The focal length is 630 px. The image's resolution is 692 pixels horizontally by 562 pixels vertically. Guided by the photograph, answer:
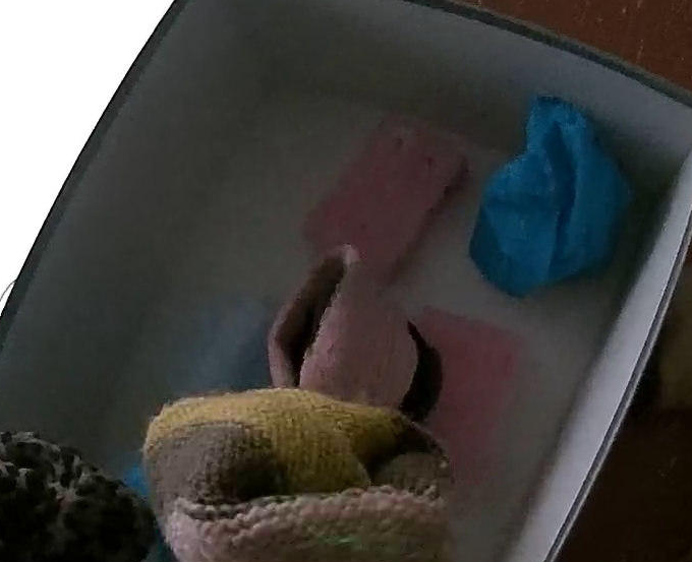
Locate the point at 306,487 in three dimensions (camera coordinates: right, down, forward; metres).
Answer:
(-0.006, 0.030, 0.089)

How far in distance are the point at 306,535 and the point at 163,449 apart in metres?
0.03

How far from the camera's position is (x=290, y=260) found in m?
0.32

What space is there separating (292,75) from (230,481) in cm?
29.2

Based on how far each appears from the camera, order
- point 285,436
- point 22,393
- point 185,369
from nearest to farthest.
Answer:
1. point 285,436
2. point 22,393
3. point 185,369

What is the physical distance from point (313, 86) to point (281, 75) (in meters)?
0.02

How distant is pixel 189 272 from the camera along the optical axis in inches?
12.69

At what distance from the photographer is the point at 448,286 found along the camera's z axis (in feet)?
0.96

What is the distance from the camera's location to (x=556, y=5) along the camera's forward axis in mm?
336

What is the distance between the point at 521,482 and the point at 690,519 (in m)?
0.09

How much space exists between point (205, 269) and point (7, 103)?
1.17 metres

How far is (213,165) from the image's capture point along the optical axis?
332 mm

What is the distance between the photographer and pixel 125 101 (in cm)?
25.3

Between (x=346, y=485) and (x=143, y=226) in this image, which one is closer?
(x=346, y=485)

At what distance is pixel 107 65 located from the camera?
120.0 centimetres

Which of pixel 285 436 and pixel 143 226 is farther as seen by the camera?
pixel 143 226

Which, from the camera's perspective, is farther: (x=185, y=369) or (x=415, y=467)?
(x=185, y=369)

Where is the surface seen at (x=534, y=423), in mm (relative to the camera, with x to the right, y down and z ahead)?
(81, 58, 254)

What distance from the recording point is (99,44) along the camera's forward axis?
1.23m

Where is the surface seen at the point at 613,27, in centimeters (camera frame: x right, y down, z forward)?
(15.5, -15.5, 32.5)

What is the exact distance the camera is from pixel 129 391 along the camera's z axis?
12.04 inches

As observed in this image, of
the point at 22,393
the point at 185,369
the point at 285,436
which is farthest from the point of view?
the point at 185,369

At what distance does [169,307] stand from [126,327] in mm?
25
